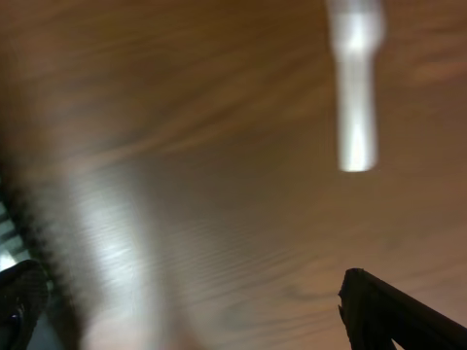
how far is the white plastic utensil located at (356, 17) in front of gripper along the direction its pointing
20.7 centimetres

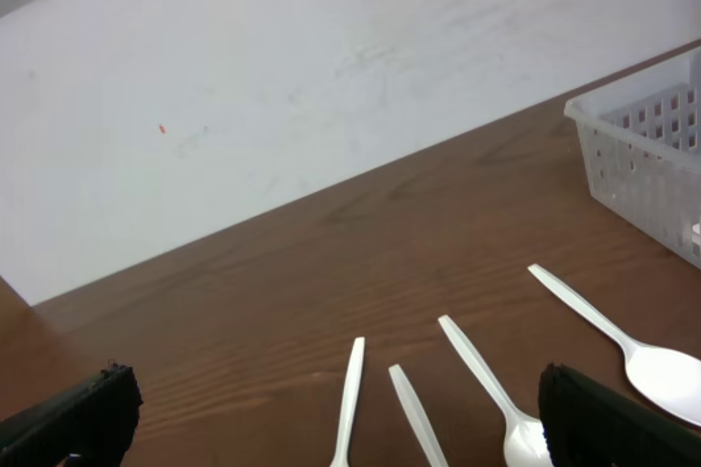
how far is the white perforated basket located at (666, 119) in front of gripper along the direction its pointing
28.9 centimetres

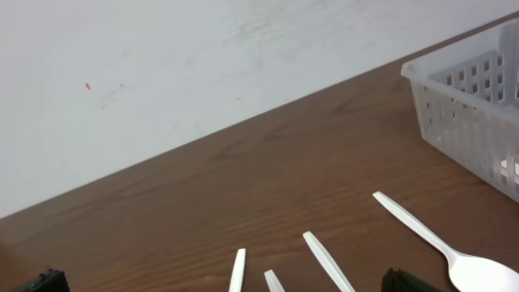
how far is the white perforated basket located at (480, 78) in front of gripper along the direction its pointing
28.9 centimetres

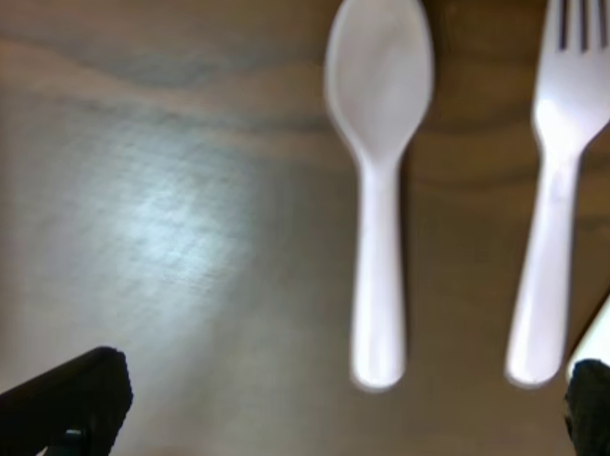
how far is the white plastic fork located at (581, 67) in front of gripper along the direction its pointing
8.1 centimetres

